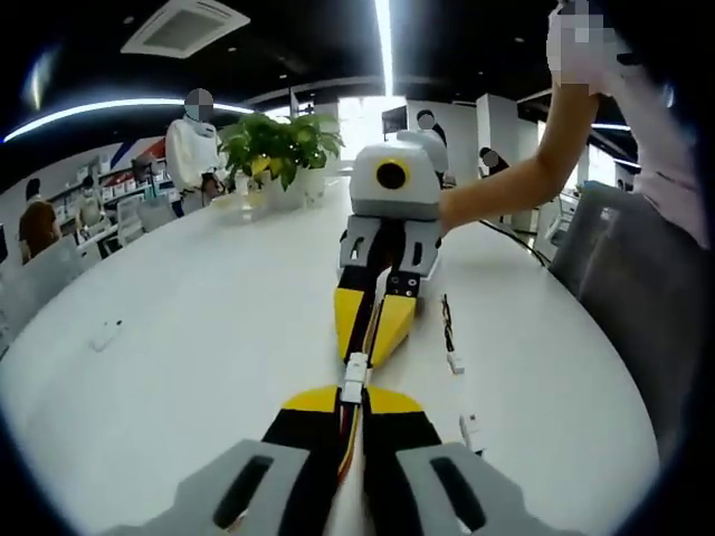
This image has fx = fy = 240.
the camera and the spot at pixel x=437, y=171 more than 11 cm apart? Yes.
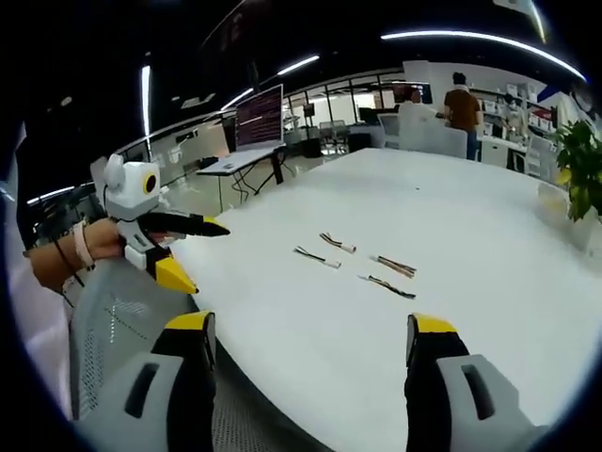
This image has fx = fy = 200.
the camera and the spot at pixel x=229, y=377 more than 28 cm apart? No.
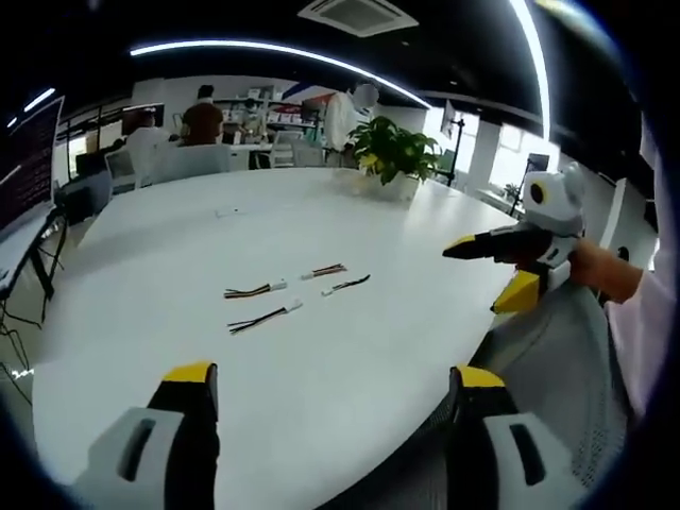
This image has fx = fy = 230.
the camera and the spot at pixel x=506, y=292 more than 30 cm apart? No.
